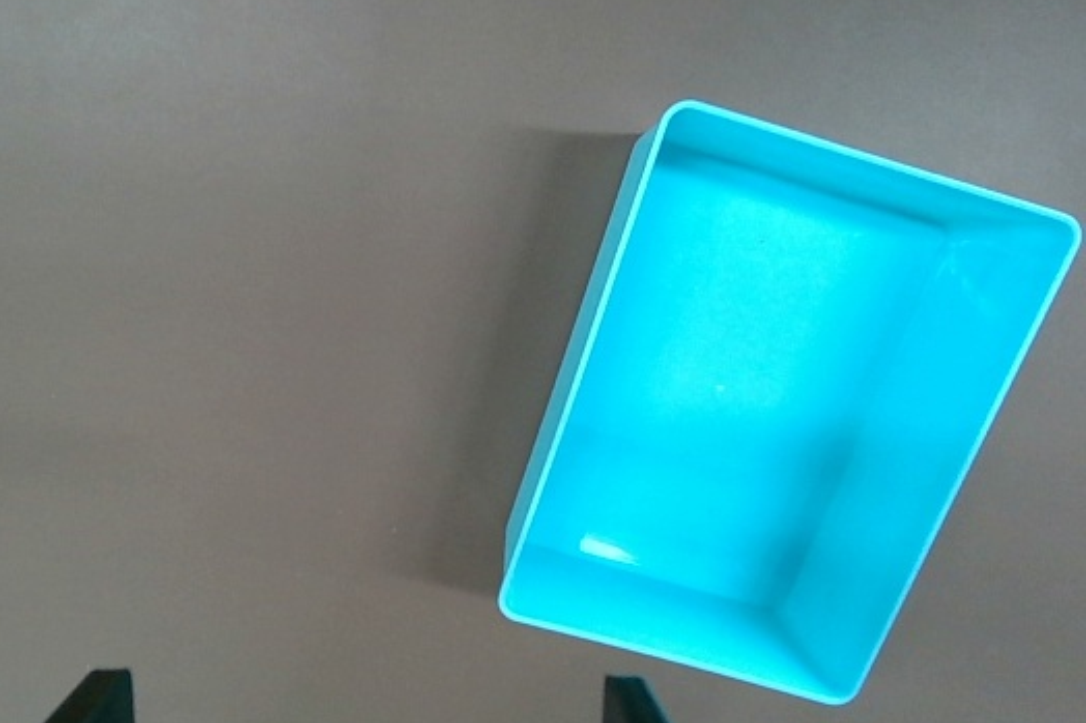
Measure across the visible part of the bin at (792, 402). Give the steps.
True size ~ 31.9 cm
Edge pixels: (698, 668), (870, 155)
Size in the image = sqrt((870 - 698)**2 + (668 - 155)**2) = 541 px
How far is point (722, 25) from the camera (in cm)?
50.3
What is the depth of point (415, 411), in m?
0.574
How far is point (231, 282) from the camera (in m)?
0.554
